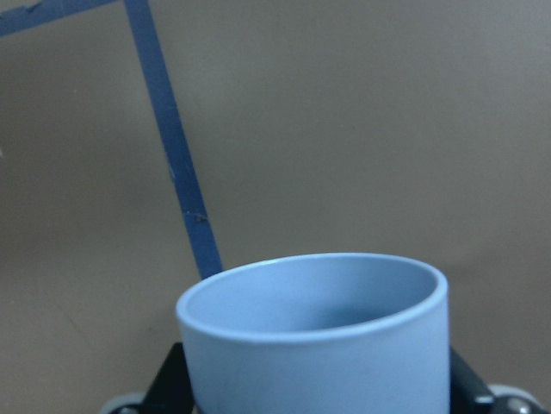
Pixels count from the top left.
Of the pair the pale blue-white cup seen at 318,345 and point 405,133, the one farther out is point 405,133.
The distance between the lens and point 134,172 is 17 centimetres.
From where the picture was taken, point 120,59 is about 17 centimetres away.
